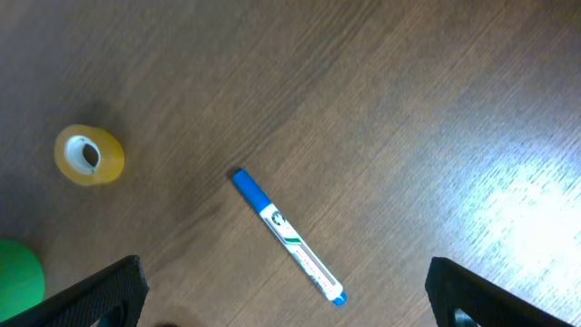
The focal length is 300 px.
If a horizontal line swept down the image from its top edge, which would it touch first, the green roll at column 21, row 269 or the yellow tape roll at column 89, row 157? the yellow tape roll
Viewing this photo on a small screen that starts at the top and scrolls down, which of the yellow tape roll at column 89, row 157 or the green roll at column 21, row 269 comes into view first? the yellow tape roll
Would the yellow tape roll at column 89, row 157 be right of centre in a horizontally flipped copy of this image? yes
